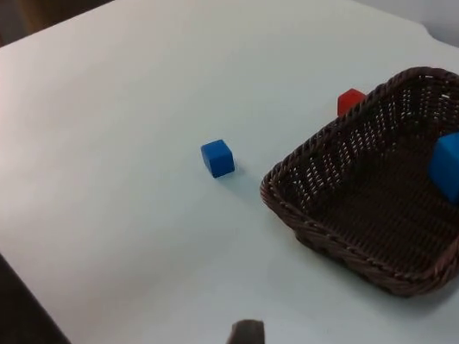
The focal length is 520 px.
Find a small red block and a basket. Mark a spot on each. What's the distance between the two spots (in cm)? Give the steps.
Small red block: at (343, 100), depth: about 65.4 cm
Basket: at (355, 193), depth: about 55.4 cm
Difference across the image: about 12.0 cm
Depth difference = 65.4 - 55.4 = 10.0 cm
Distance = sqrt(difference across the image^2 + depth difference^2) = sqrt(12.0^2 + 10.0^2) = 15.6 cm
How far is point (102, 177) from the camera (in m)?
0.62
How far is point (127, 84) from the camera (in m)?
0.76
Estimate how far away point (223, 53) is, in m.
0.81
